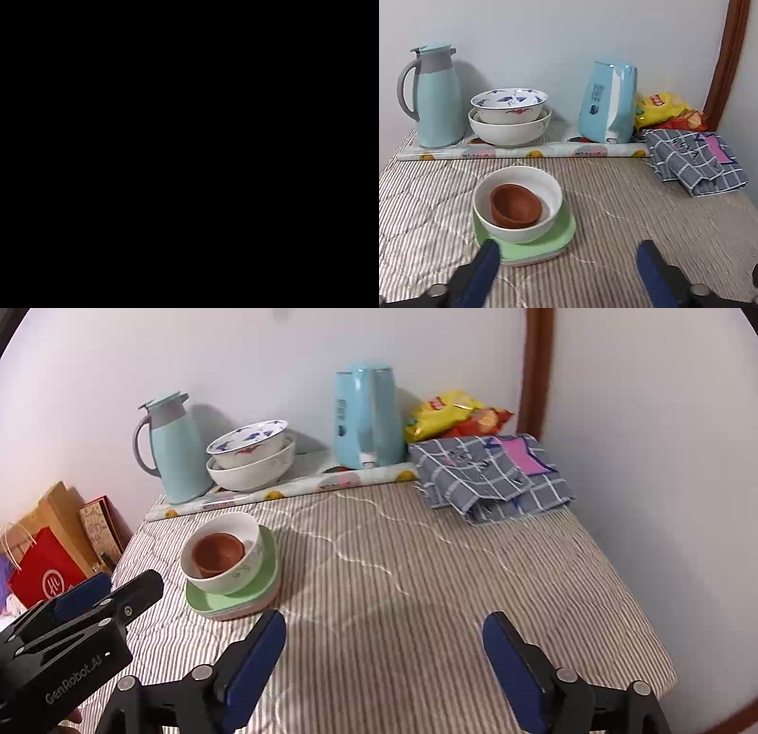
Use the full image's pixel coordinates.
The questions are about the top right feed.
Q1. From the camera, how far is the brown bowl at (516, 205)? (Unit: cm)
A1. 32cm

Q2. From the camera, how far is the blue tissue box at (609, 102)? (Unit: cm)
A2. 52cm

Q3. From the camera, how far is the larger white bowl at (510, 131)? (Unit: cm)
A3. 46cm

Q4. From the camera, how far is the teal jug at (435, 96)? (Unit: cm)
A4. 45cm

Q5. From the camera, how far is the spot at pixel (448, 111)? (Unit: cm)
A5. 48cm

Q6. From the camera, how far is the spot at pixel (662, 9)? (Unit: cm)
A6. 55cm

